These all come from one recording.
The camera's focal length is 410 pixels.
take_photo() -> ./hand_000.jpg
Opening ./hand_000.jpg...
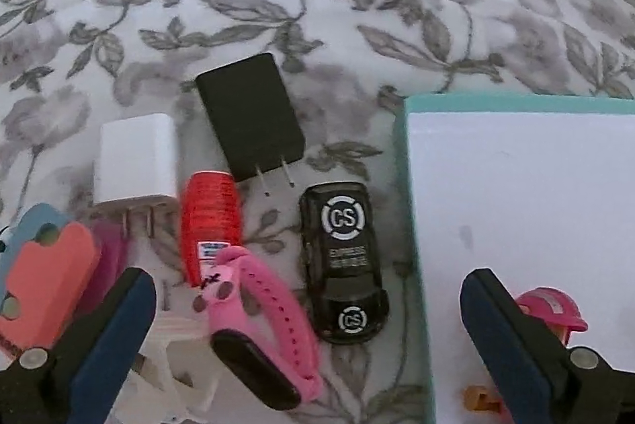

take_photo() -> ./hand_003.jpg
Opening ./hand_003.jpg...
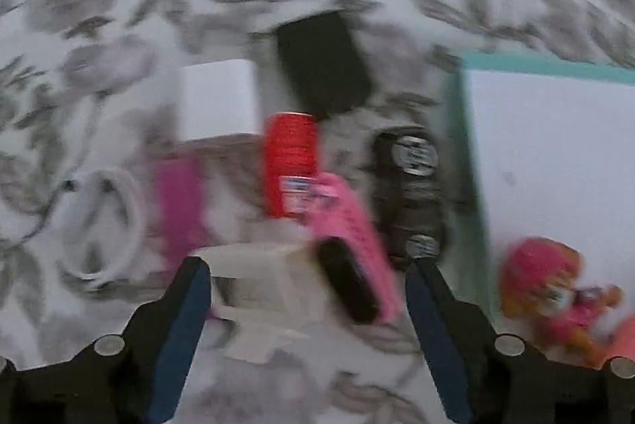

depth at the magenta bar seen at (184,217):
7.4in
